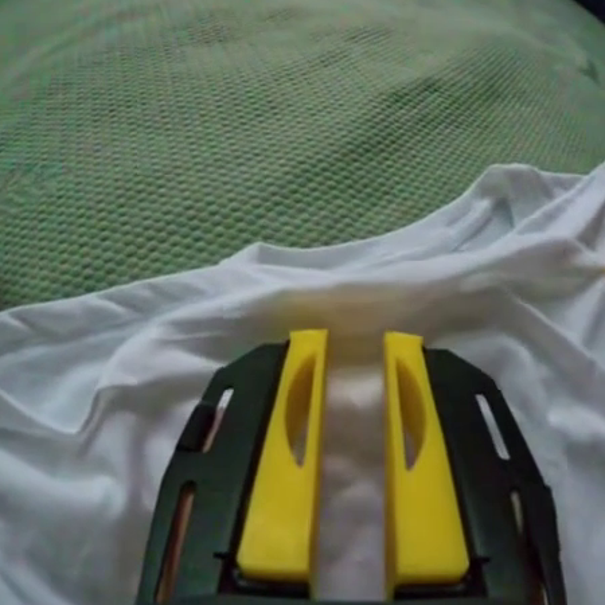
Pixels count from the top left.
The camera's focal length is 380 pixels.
<question>the depth at point <97, 141>? Give it in cm.</question>
<answer>28.2 cm</answer>
<question>Distance, point <135, 90> to point <594, 51>? Give it in cm.</question>
<answer>93.7 cm</answer>
<question>Camera-to-point <320, 266> range? Give it in cm.</question>
<answer>24.6 cm</answer>
<question>For the log: distance between point <483, 156> and point <437, 178>? Give it in cm.</question>
<answer>6.9 cm</answer>
<question>What's the camera's distance to point <428, 128>? Give it in cm.</question>
<answer>32.2 cm</answer>
<question>nearer the camera? point <594, 51> or point <437, 178></question>
<answer>point <437, 178></answer>
<question>Is point <483, 156> less than 60 cm out from the lens? Return a boolean.</question>
<answer>true</answer>
<question>In the actual world, point <97, 141> is how far from point <320, 266>? Give it in cm.</question>
<answer>21.8 cm</answer>
